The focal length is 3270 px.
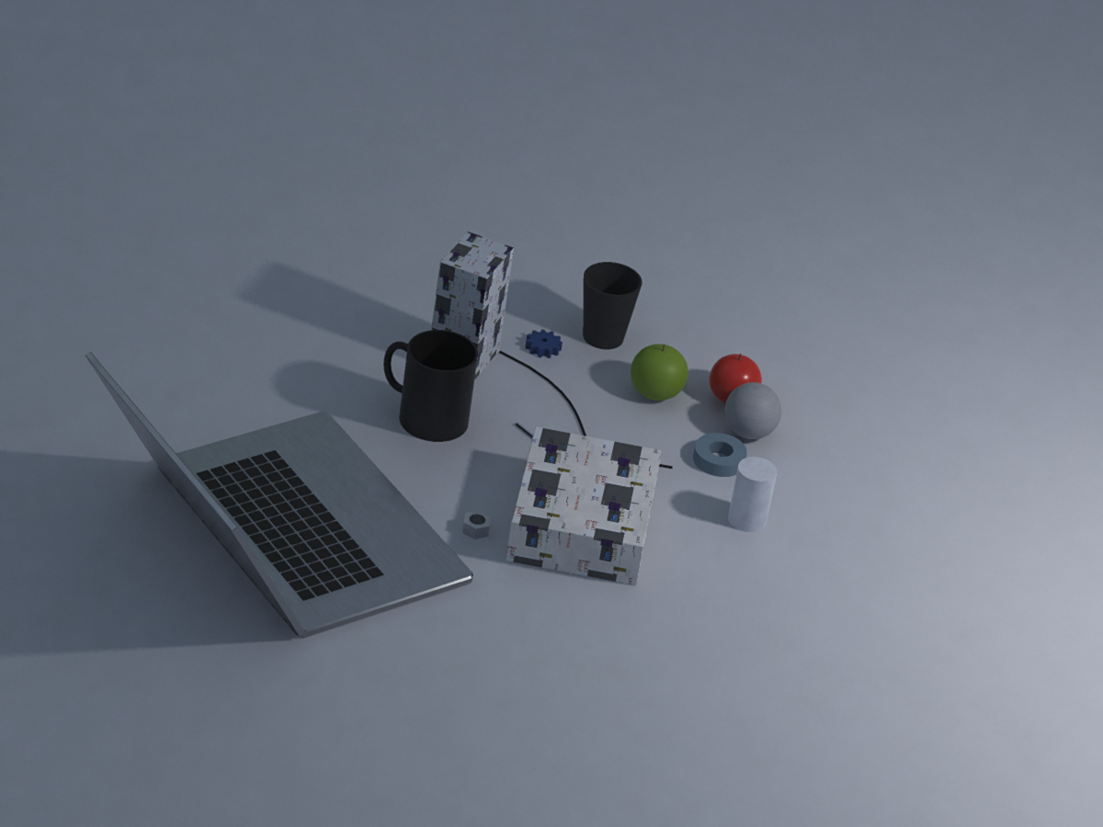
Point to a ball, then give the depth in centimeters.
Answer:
(753, 411), 417.5 centimeters

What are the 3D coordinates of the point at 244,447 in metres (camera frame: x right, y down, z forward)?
(-0.382, 0.043, 4.059)

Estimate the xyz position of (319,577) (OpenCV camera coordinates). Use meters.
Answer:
(-0.275, 0.195, 3.879)

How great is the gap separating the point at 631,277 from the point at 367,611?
716 mm

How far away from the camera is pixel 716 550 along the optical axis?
4.03 metres

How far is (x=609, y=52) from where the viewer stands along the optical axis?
4.96 m

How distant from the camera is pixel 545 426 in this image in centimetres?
419.1

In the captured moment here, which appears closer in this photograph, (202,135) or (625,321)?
(625,321)

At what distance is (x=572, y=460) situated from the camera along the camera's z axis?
403.9cm

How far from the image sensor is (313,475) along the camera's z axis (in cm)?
403.3

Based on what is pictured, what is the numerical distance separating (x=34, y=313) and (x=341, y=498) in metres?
0.54

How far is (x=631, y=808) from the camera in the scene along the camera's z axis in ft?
11.97

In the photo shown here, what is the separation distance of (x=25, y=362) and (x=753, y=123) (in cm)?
124.1

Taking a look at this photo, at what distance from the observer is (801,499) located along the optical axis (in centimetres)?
413.6

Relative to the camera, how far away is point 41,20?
15.838 ft

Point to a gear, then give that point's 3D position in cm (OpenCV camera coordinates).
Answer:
[543,344], at (-1.0, -9.2, 431.3)

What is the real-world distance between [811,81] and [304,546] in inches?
55.75

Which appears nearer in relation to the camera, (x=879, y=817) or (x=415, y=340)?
(x=879, y=817)

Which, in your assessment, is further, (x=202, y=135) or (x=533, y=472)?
(x=202, y=135)
